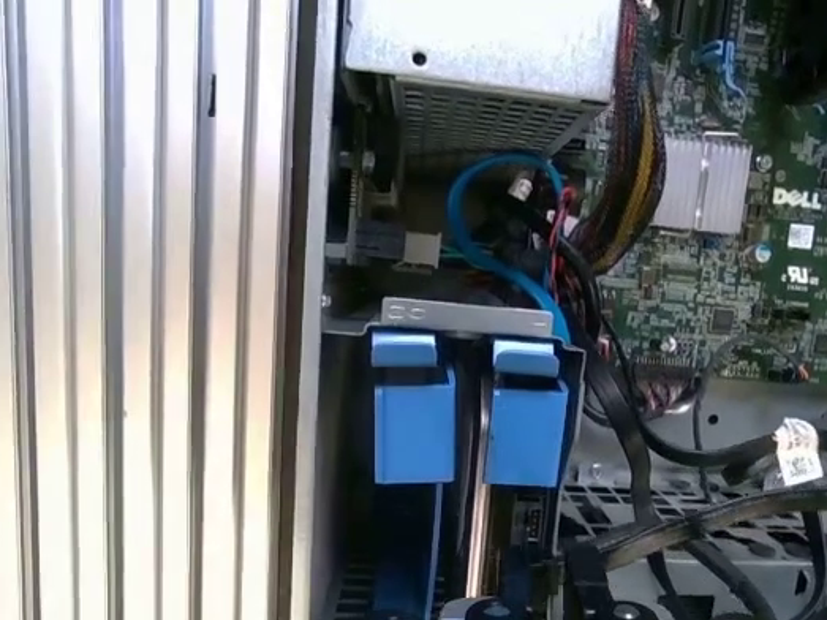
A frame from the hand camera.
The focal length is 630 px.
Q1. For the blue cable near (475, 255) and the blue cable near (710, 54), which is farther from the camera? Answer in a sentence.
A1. Of the pair the blue cable near (475, 255) and the blue cable near (710, 54), the one farther out is the blue cable near (710, 54).

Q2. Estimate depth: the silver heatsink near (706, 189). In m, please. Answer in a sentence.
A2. The z-distance from the camera to the silver heatsink near (706, 189) is 0.29 m.

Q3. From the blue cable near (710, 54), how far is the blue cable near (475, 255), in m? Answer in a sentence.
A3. The real-world distance between the blue cable near (710, 54) and the blue cable near (475, 255) is approximately 0.15 m.

